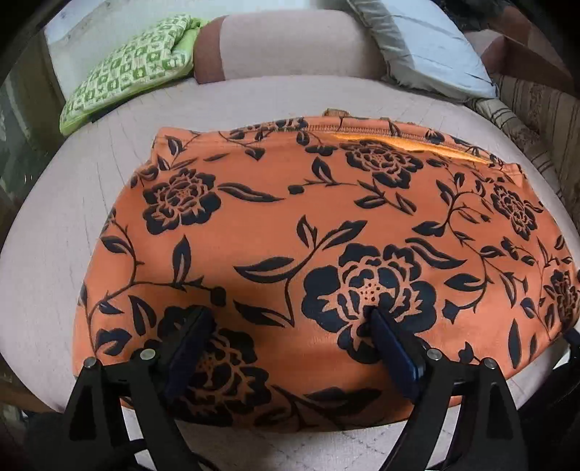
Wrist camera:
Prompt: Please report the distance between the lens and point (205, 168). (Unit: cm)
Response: It's about 17.8cm away.

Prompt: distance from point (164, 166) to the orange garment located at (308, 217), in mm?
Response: They're about 158mm apart.

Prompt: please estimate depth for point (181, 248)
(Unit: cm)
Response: Looks like 13.2cm.

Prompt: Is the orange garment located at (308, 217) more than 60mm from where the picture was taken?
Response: yes

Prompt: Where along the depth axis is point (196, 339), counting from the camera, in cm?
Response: Close to 9.0cm.

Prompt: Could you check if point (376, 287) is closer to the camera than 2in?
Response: no

